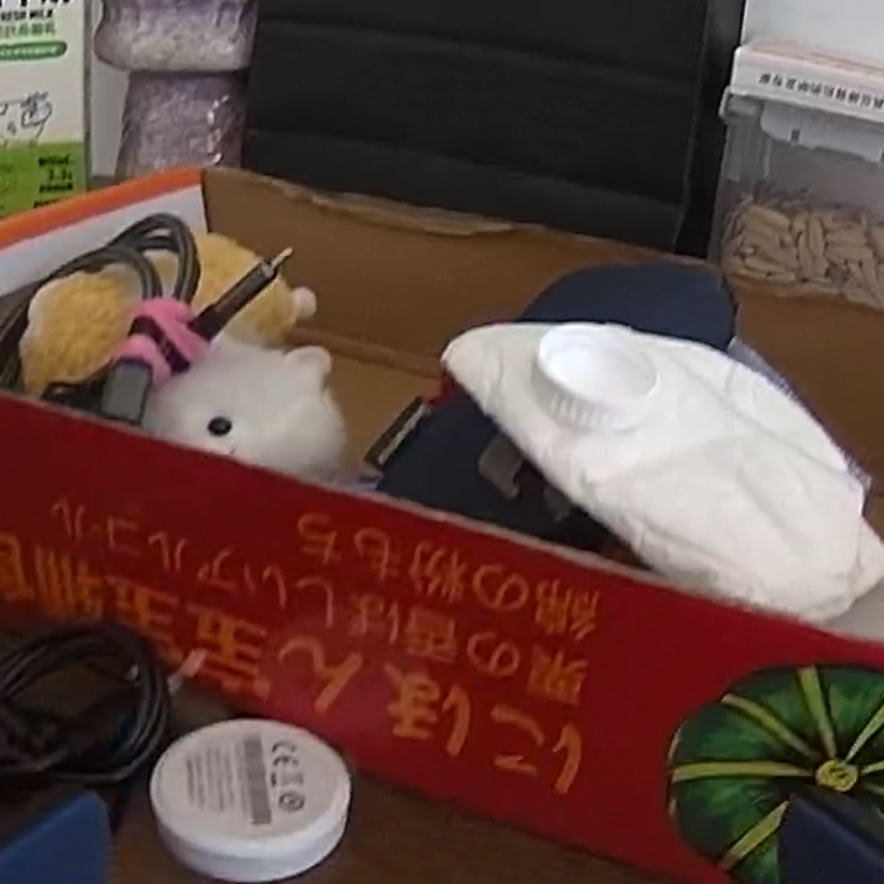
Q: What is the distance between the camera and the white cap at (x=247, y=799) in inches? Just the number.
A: 8.3
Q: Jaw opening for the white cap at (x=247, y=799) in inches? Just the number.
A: 1.6
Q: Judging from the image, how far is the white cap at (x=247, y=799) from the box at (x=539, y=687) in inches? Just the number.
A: 2.5
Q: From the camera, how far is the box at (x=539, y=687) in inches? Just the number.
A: 8.0
